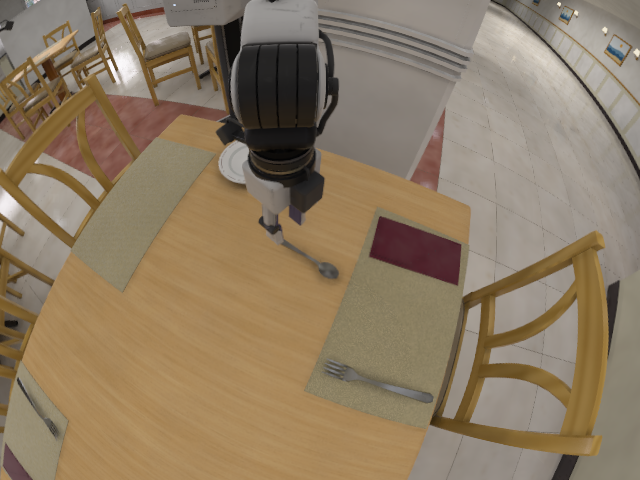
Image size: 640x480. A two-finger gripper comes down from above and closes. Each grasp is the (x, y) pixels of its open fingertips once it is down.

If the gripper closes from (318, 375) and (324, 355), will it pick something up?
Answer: No

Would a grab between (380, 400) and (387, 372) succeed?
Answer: Yes

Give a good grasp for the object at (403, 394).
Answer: [[377, 394], [384, 375]]

